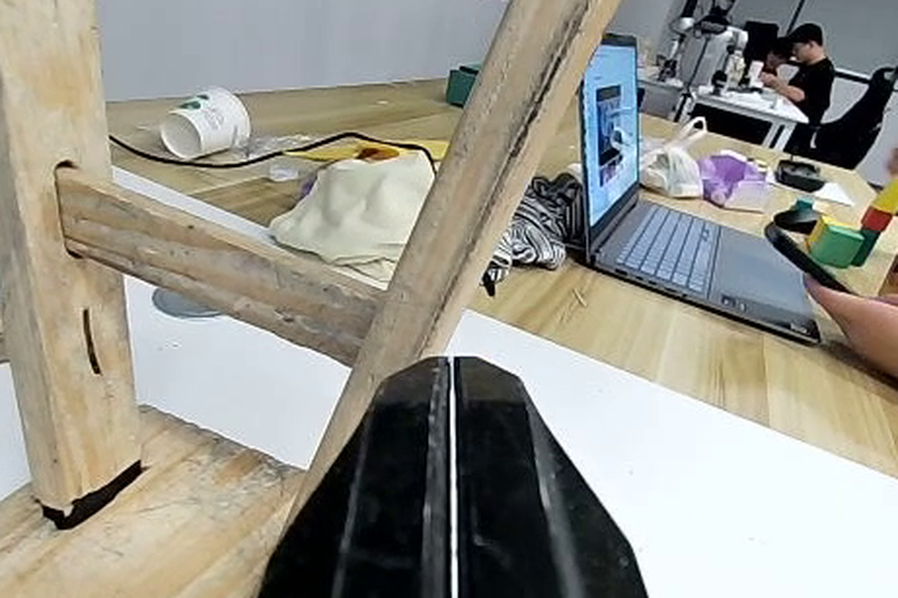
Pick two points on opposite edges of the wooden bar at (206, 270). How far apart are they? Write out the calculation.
Actual span ≈ 2.3 cm
Edge pixels: (195, 298), (223, 228)
Span in the image = √((223 − 195)² + (298 − 228)²) = 75 px
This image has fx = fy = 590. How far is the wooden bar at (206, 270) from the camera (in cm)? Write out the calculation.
Depth = focal length × actual span / span in the image = 590 × 2.3 / 75 = 18.1 cm
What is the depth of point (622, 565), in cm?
6.2
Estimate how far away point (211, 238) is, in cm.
16.5
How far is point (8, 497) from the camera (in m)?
0.224
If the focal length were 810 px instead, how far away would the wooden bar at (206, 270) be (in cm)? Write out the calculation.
Depth = focal length × actual span / span in the image = 810 × 2.3 / 75 = 24.8 cm
